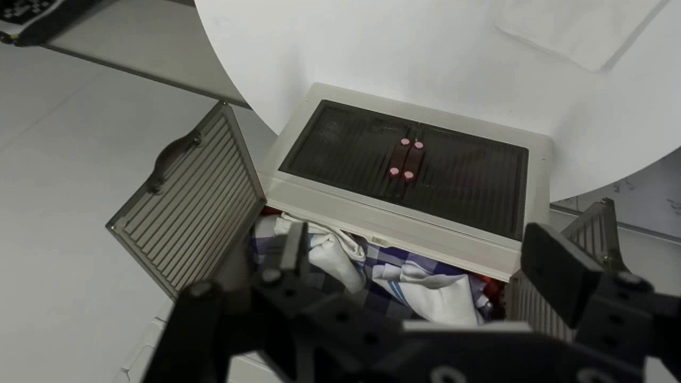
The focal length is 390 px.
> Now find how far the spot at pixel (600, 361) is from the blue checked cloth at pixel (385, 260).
54.2 centimeters
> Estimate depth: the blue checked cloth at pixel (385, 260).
61.3 centimeters
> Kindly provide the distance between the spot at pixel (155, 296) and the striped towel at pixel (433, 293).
58.3 centimeters
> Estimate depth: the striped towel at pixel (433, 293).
53.2 centimeters
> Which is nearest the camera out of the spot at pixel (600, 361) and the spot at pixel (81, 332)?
the spot at pixel (600, 361)
